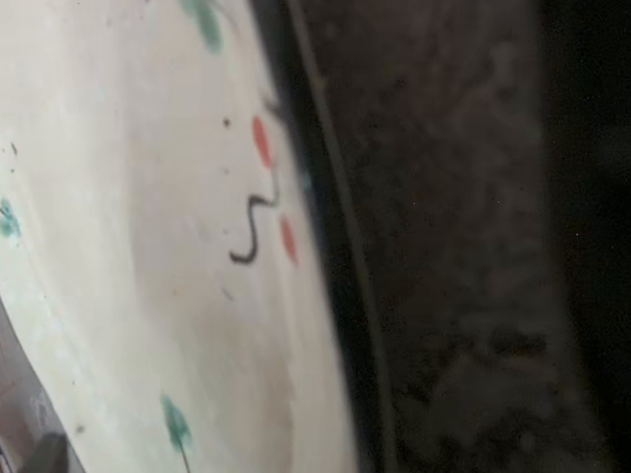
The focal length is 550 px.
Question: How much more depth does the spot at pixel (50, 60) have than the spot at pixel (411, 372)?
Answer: The spot at pixel (50, 60) is farther by 0.028 m.

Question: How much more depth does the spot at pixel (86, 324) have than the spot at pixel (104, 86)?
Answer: The spot at pixel (86, 324) is farther by 0.061 m.

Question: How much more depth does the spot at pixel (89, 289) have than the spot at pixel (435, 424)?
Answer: The spot at pixel (89, 289) is farther by 0.066 m.

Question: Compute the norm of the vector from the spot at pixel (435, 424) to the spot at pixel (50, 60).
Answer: Roughly 0.097 m.

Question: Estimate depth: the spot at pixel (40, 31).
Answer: I'd say 0.105 m.

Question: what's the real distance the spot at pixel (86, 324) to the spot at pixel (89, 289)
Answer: They're about 0.016 m apart.

